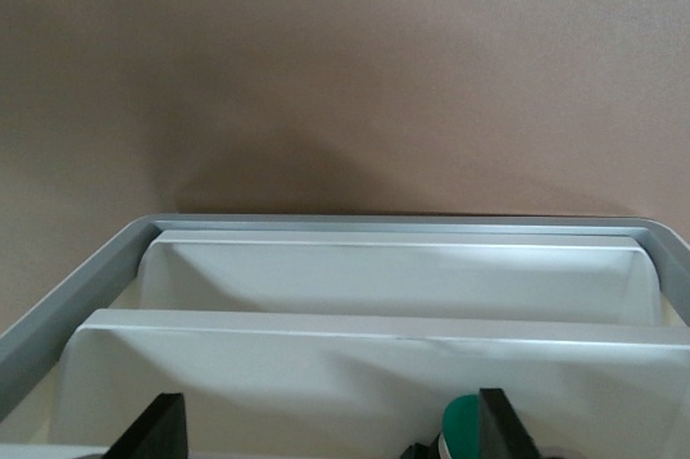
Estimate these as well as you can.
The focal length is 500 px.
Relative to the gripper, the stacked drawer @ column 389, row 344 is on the right.
